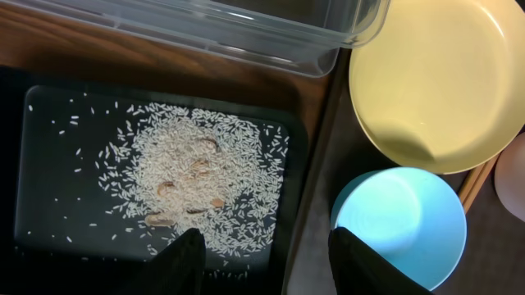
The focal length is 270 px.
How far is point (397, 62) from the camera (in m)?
0.260
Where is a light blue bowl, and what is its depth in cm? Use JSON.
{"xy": [398, 207], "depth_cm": 27.2}
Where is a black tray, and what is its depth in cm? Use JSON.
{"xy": [55, 273], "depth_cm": 25.6}
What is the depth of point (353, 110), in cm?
26.2
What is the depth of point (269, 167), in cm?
26.4
